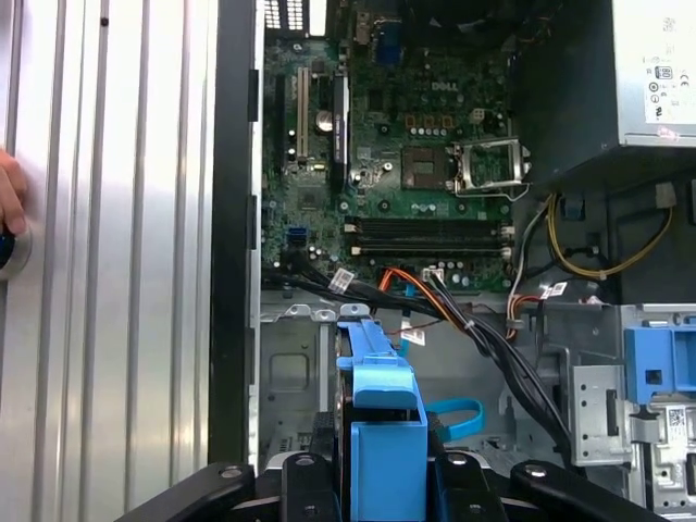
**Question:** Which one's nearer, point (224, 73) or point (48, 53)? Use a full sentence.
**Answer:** Looking at point (224, 73) and point (48, 53), the camera sits closer to point (224, 73).

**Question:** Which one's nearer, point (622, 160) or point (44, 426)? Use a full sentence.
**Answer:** Looking at point (622, 160) and point (44, 426), the camera sits closer to point (622, 160).

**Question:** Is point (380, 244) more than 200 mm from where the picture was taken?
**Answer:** yes

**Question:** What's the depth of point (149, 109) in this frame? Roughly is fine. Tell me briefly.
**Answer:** Judging by eye, point (149, 109) is 419 mm from the camera.

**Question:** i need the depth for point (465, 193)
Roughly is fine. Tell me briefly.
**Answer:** The distance from the camera to point (465, 193) is 416 mm.

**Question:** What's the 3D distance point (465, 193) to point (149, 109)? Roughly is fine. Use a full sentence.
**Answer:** The vector from point (465, 193) to point (149, 109) has a length of 319 mm.

